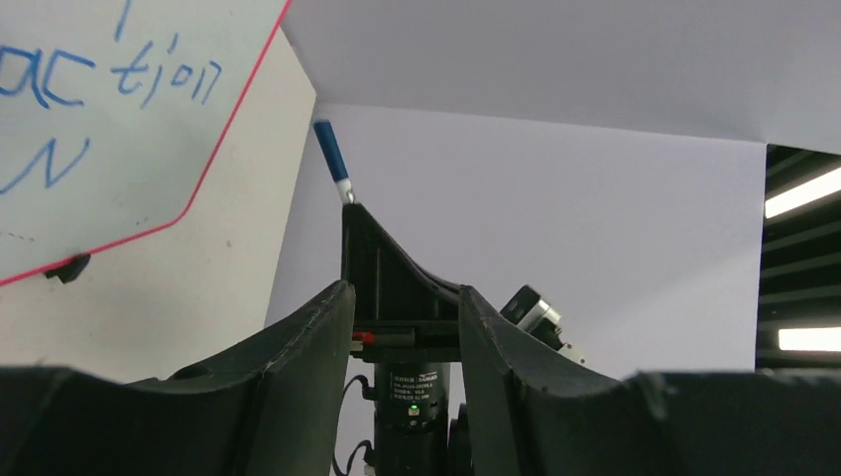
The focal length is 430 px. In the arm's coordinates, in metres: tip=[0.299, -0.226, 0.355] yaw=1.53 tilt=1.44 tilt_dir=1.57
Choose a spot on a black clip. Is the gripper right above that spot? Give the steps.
Black clip: at (68, 272)
Going straight down, the gripper lands: left of the image
Offset right in the image ≈ 0.095 m
Offset up in the image ≈ -0.167 m
Image right, in the arm's axes = (cos(yaw), sin(yaw)) = (cos(1.53), sin(1.53)) = (0.041, 0.999)
Image up, in the arm's axes = (-sin(yaw), cos(yaw)) = (-0.999, 0.041)
Move = offset right × image right + offset up × image up = 0.095 × (0.041, 0.999) + (-0.167) × (-0.999, 0.041) = (0.171, 0.088) m
Target = tip + move = (0.299, -0.226) + (0.171, 0.088) = (0.470, -0.138) m
Length of the move = √(0.171² + 0.088²) = 0.192 m
Lined up (within 0.02 m)? 0.192 ≥ 0.02, so no
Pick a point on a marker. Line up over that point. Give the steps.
Marker: at (322, 128)
Going straight down, the gripper lands: left of the image
Offset right in the image ≈ 0.152 m
Offset up in the image ≈ -0.041 m
Image right, in the arm's axes = (cos(yaw), sin(yaw)) = (cos(1.53), sin(1.53)) = (0.041, 0.999)
Image up, in the arm's axes = (-sin(yaw), cos(yaw)) = (-0.999, 0.041)
Move = offset right × image right + offset up × image up = 0.152 × (0.041, 0.999) + (-0.041) × (-0.999, 0.041) = (0.047, 0.150) m
Target = tip + move = (0.299, -0.226) + (0.047, 0.150) = (0.346, -0.076) m
Length of the move = √(0.047² + 0.150²) = 0.157 m
Lined up before moving (within 0.02 m)? 0.157 ≥ 0.02, so no
